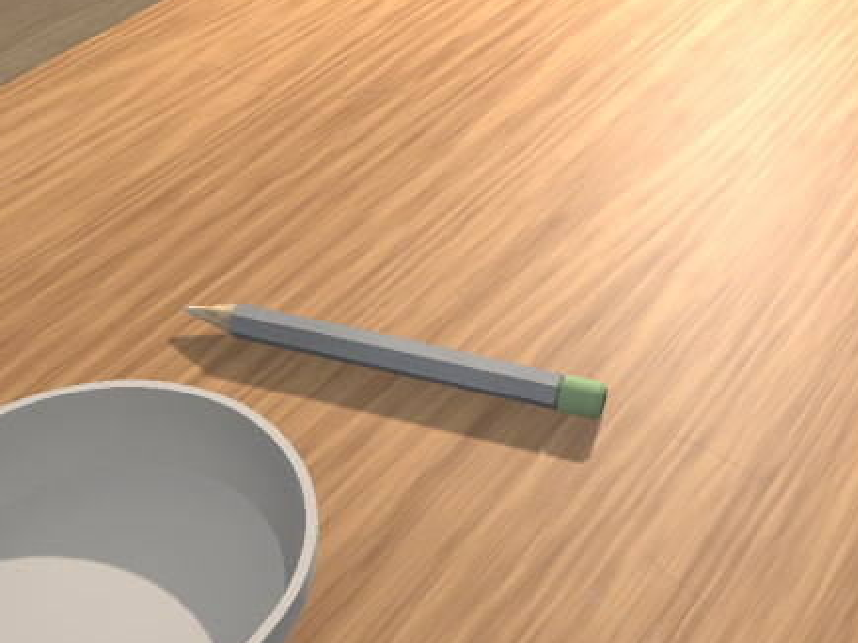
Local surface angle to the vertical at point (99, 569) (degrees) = 90
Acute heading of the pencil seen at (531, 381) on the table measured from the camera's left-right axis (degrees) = 20
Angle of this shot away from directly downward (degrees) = 49
